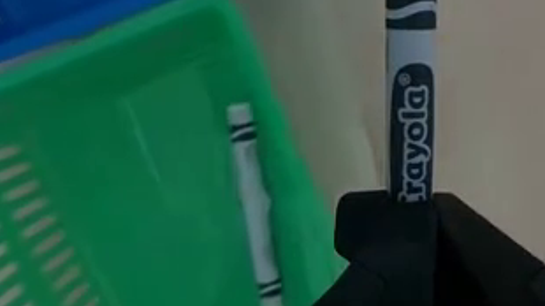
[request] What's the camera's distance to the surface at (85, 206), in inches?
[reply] It's roughly 9.1 in from the lens.
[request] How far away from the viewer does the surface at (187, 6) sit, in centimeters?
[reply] About 15.3 cm from the camera.
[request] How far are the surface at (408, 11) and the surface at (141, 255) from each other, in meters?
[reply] Somewhere around 0.170 m.
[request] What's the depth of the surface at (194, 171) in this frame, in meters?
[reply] The depth is 0.223 m.
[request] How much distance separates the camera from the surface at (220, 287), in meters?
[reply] It's roughly 0.230 m from the lens.
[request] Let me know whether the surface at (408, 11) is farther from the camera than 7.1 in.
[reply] nope
